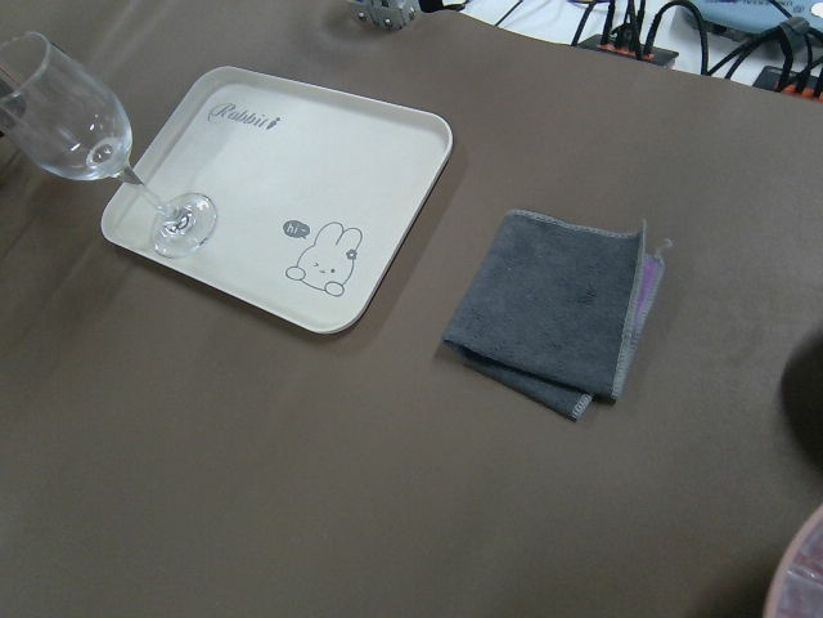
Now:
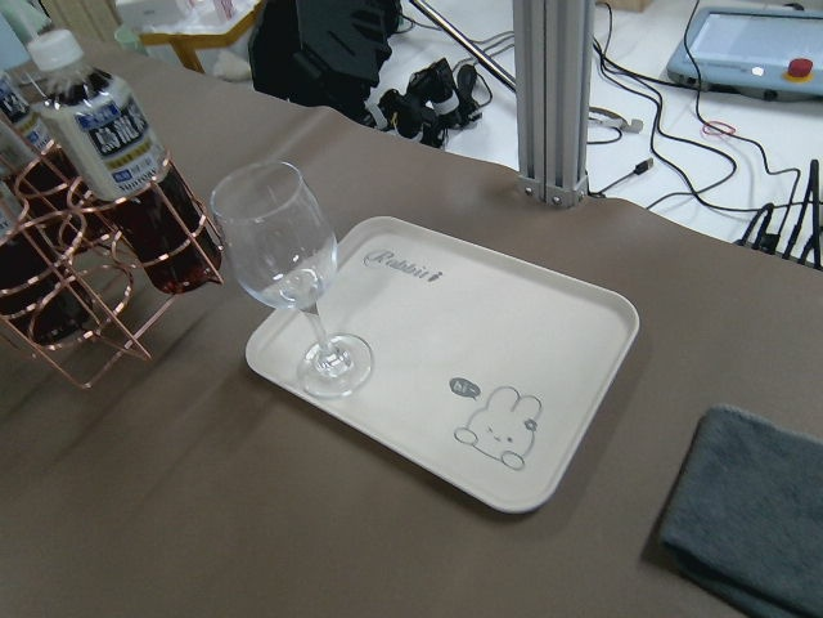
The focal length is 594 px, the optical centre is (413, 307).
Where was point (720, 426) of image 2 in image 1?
[509, 231]
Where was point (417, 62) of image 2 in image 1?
out of view
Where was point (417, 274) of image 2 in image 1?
[256, 123]
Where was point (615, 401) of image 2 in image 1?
[427, 221]
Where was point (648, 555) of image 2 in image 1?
[441, 353]
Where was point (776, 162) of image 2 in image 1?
out of view
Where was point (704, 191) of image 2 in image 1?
out of view
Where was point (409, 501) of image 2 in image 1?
[247, 337]
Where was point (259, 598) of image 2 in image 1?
[128, 432]
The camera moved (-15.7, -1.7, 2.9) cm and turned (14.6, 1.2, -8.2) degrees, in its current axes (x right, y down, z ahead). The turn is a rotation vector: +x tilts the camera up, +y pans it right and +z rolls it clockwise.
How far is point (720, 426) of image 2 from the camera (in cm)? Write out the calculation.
Match in image 1: (509, 231)
Lens distortion: small
Corrected for the turn = (509, 231) rotated by (-14.6, -1.2, 8.2) degrees = (495, 396)
Shift in x = 495 - 720 = -225 px
Pixels from centre = 495 - 413 = 82 px
Depth = (focal length * move right - pixels from centre * move ahead) / shift = (594 * (-15.7) - 82 * 2.9) / (-225) = (-9325.8 - 237.8) / (-225) = -9563.6 / (-225) = 42.5 cm
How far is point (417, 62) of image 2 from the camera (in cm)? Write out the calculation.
Match in image 1: out of view, so can't triangulate
Estimated depth: about 108.8 cm
